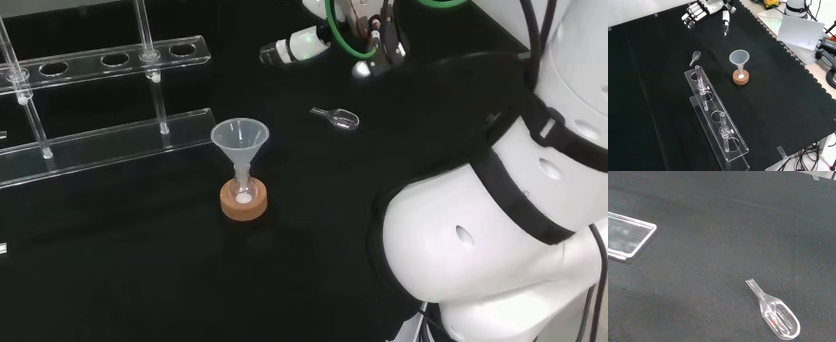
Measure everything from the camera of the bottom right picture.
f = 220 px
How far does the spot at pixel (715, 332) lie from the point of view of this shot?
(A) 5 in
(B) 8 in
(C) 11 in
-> C
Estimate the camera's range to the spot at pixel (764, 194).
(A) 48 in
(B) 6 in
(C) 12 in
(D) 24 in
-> D
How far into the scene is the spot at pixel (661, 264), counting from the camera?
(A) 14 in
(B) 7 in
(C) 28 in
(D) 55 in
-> A
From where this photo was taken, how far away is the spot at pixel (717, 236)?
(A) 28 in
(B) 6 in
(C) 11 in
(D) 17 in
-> D
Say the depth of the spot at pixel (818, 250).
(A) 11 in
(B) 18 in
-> B
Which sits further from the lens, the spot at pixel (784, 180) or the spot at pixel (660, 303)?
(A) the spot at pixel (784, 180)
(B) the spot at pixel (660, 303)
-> A
